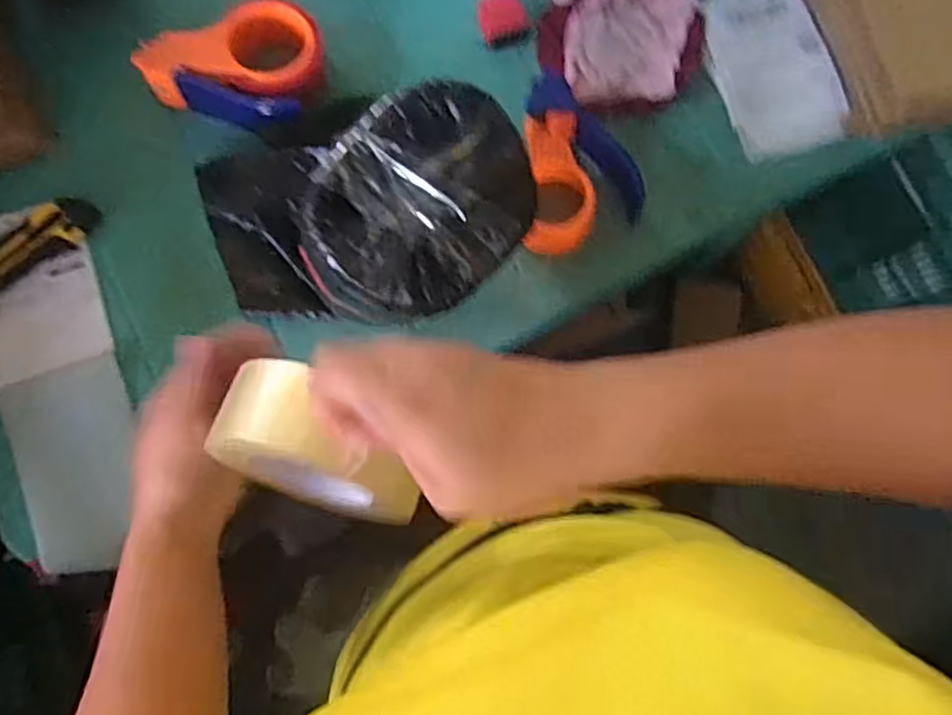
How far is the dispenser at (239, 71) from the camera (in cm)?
67.3
